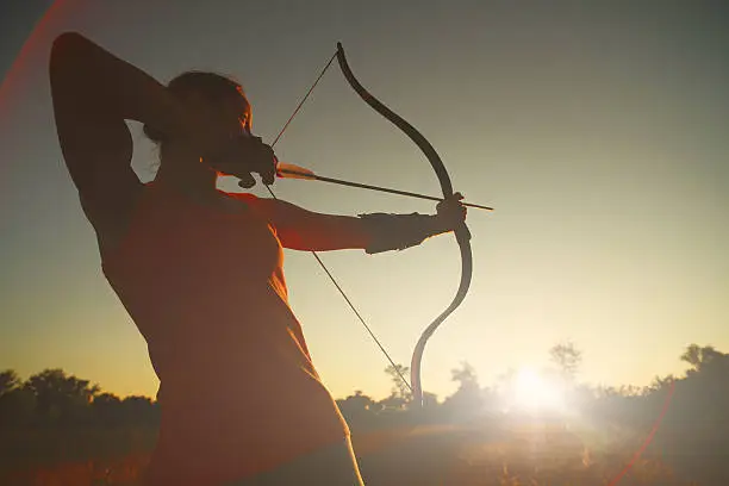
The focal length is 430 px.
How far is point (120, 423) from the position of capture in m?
22.4

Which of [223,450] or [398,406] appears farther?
[398,406]

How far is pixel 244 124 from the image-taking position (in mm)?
1383

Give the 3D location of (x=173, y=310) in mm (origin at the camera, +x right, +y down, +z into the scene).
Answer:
(-450, 158, 1016)

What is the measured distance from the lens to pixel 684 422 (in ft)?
126

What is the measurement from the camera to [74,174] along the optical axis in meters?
0.96

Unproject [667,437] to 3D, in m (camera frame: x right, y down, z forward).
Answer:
(22.37, 14.37, 31.83)

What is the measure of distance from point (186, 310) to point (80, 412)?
28348 mm

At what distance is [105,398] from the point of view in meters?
25.8

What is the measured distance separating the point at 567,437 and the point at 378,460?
1413cm

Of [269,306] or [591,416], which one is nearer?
[269,306]

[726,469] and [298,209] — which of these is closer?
[298,209]

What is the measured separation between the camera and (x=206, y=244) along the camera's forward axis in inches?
43.0

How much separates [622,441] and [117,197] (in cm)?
3479

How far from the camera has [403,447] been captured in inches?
843

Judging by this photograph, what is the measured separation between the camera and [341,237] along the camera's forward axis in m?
1.82

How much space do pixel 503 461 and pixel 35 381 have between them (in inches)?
1118

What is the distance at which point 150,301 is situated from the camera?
1032mm

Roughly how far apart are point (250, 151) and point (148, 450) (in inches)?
821

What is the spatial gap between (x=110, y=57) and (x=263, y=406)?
0.88 m

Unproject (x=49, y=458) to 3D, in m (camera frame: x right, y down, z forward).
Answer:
(-11.86, 8.09, 16.23)

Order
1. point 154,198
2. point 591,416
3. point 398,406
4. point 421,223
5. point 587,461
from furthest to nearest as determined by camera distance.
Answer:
point 591,416 > point 587,461 > point 398,406 > point 421,223 > point 154,198

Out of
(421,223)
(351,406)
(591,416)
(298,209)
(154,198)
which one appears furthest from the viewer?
(591,416)
